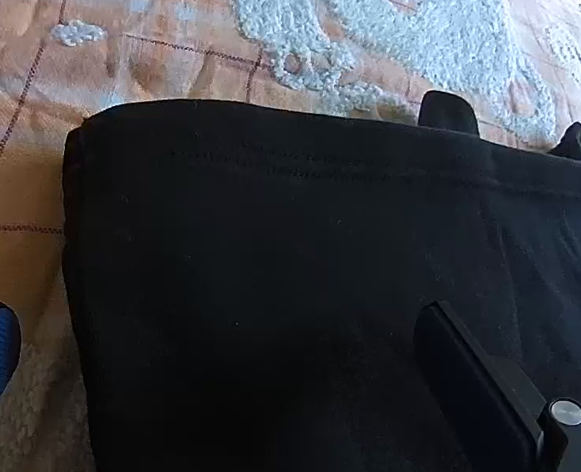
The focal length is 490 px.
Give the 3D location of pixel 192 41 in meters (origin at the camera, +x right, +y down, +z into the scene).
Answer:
(-0.036, -0.074, 0.173)

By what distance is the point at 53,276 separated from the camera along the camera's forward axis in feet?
0.414

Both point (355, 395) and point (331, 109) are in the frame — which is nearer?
point (355, 395)

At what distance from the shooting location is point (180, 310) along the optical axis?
11.7 centimetres

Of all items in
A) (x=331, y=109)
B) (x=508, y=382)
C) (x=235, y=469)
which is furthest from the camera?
(x=331, y=109)

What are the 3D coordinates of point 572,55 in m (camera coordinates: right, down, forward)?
(0.246, -0.140, 0.345)

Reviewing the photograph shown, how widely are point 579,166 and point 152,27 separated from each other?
21.5 cm

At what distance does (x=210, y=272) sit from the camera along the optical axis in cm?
12.2

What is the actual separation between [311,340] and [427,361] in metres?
0.031

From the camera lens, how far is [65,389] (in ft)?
0.391

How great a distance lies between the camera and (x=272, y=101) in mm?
179

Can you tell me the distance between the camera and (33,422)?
0.112 m

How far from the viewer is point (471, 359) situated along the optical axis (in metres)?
0.096

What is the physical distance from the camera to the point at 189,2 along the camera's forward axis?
0.180 m

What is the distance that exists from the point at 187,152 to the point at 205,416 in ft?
0.227

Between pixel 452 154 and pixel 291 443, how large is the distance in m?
0.113

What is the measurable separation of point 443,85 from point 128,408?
210 mm

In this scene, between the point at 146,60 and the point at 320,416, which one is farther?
the point at 146,60

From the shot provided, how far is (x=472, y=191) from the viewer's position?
0.573ft

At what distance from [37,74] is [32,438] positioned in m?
0.115

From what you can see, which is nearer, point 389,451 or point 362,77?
point 389,451

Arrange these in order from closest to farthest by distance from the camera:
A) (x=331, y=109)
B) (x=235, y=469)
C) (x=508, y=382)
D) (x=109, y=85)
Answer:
(x=508, y=382) → (x=235, y=469) → (x=109, y=85) → (x=331, y=109)

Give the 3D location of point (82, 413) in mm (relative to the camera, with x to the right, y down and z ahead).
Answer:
(-55, 51, 120)
